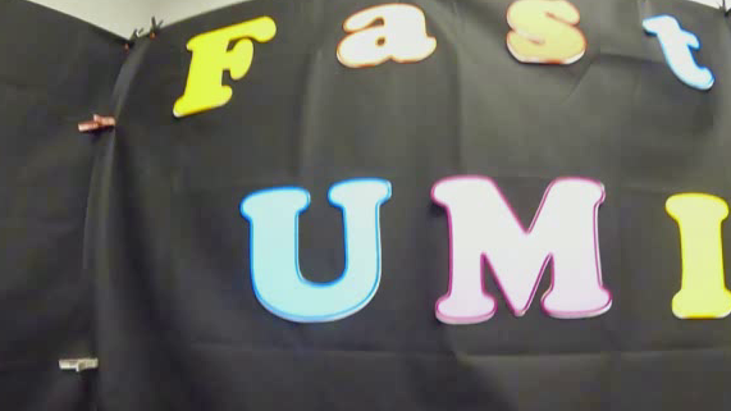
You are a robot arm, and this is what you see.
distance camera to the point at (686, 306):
0.647m
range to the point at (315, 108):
0.936m
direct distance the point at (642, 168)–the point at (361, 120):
0.613m
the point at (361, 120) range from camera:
0.904m
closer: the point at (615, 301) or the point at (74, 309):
the point at (615, 301)
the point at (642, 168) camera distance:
0.758m
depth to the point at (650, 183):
0.744m
